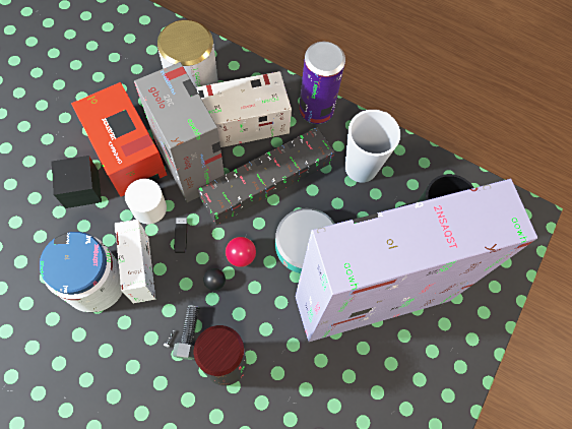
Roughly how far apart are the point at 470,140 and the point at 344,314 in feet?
3.816

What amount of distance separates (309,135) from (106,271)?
329 mm

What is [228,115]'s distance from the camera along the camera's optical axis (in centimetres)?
79.6

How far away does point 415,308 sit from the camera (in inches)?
29.76

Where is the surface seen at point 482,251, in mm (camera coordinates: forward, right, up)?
(528, 177, -33)

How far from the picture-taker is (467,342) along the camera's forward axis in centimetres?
77.1

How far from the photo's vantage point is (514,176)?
1620 millimetres

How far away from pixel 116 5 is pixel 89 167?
1.011 ft

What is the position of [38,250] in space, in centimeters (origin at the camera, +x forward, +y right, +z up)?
(79.2, -32.9, -4.8)

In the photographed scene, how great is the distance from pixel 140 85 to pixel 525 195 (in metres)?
0.556

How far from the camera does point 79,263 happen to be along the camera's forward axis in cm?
68.0

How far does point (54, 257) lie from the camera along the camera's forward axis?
681 millimetres

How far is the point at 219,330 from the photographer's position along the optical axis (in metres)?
0.631

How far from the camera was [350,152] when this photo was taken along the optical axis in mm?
781

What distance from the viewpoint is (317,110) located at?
83.5 cm

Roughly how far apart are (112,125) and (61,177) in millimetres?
94

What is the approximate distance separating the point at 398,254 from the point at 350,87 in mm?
1244

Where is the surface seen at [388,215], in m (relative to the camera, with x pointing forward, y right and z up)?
(0.537, 0.094, 0.000)
